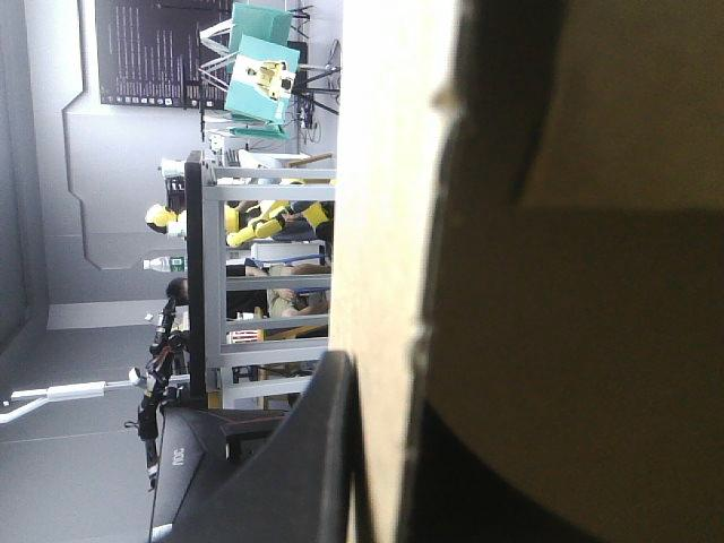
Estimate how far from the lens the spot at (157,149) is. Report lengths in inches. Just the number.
203.4
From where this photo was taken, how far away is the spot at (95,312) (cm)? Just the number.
543.0
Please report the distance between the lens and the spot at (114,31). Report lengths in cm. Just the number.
488.1
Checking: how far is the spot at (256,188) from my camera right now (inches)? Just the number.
66.2
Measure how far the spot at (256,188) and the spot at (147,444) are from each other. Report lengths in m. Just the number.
0.960
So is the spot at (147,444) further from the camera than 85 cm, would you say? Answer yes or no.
Yes.
